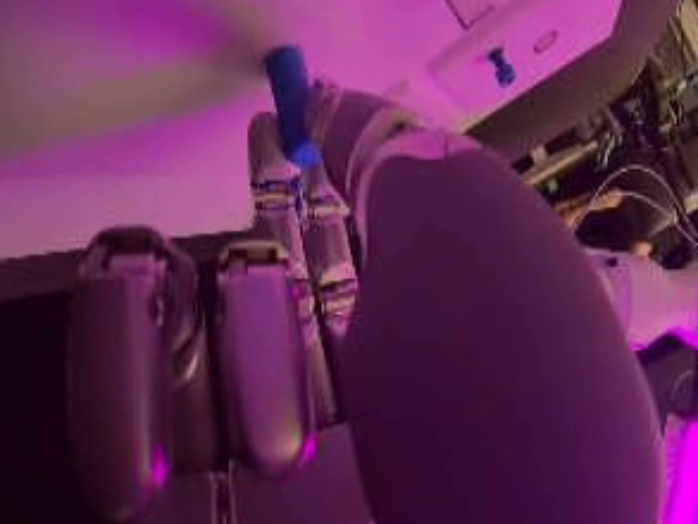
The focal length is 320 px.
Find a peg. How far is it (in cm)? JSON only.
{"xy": [289, 101], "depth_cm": 11.9}
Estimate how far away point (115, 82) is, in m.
0.095
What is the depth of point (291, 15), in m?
0.120
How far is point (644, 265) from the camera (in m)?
0.350
